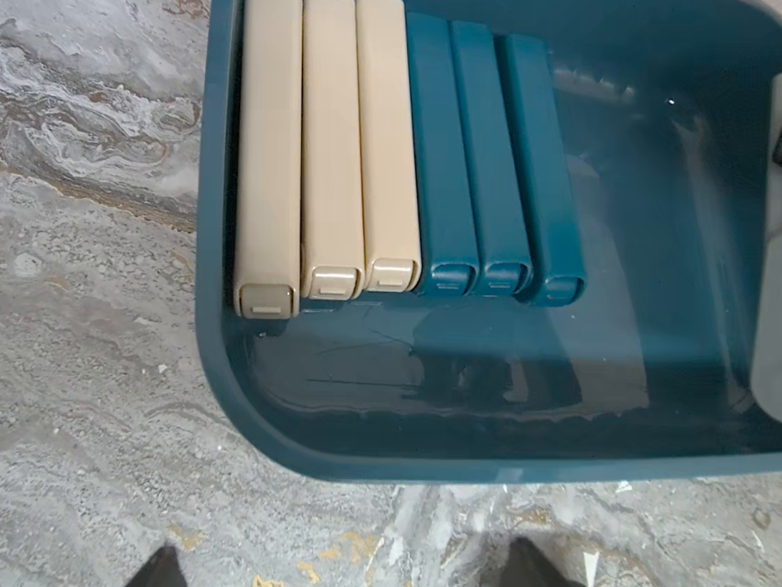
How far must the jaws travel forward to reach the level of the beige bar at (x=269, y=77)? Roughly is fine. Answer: Roughly 6 in.
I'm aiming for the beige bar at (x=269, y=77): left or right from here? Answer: Hmm, left.
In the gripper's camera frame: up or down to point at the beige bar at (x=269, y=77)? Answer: That's a move up.
